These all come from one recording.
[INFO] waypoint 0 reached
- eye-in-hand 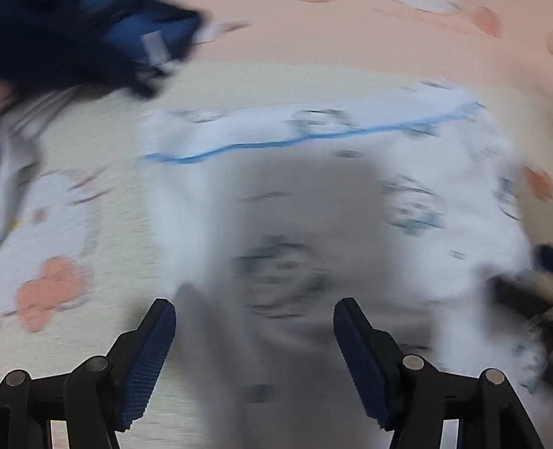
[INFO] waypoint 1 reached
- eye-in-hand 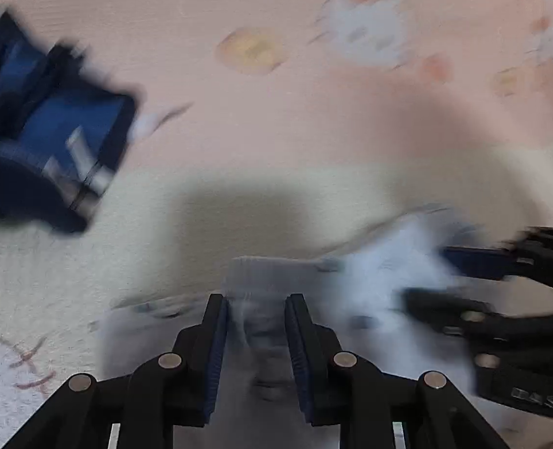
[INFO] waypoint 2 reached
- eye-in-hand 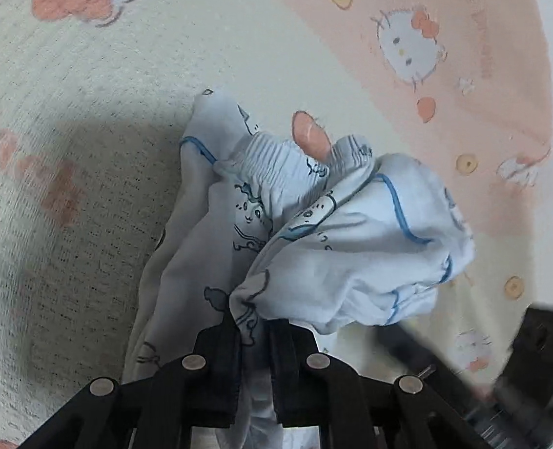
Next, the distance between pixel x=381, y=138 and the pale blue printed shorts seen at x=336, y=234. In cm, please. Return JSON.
{"value_cm": 26.8}
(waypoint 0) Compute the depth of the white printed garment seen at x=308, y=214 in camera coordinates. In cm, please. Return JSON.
{"value_cm": 16.9}
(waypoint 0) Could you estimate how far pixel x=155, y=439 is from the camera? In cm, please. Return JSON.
{"value_cm": 11.0}
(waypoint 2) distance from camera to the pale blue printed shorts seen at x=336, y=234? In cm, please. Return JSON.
{"value_cm": 10.9}
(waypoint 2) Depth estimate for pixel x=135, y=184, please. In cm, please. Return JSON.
{"value_cm": 11.4}
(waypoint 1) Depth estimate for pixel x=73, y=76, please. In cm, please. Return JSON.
{"value_cm": 17.7}
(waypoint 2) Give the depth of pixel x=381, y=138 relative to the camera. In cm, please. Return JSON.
{"value_cm": 33.3}
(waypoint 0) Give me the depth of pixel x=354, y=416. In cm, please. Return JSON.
{"value_cm": 12.3}
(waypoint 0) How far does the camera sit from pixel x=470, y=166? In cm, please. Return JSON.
{"value_cm": 19.9}
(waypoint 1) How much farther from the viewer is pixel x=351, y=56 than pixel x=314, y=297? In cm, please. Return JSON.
{"value_cm": 18.9}
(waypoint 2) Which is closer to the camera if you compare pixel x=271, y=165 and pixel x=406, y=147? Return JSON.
{"value": "pixel x=271, y=165"}
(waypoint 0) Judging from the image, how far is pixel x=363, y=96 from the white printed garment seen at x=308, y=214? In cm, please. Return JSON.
{"value_cm": 11.8}
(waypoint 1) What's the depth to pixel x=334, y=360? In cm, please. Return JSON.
{"value_cm": 7.8}
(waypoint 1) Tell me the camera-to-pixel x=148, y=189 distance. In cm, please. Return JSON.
{"value_cm": 17.3}
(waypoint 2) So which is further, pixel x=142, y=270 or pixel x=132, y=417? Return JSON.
{"value": "pixel x=142, y=270"}
